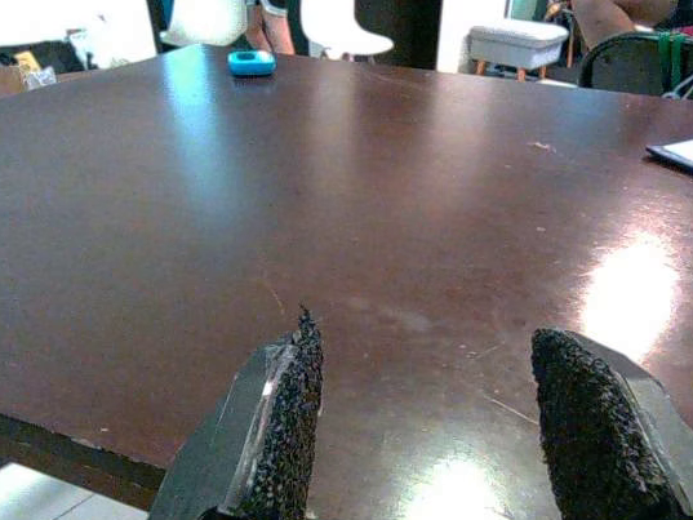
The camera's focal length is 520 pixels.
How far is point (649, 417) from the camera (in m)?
0.077
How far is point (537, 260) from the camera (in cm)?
31.0
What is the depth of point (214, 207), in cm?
35.9
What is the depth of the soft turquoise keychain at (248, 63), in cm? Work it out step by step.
Physical span ≈ 5.9 cm
Edges: (229, 63), (275, 63)
Span in pixels = 275 − 229 = 46 px
Depth = focal length × physical span / span in pixels = 520 × 5.9 / 46 = 66.7 cm
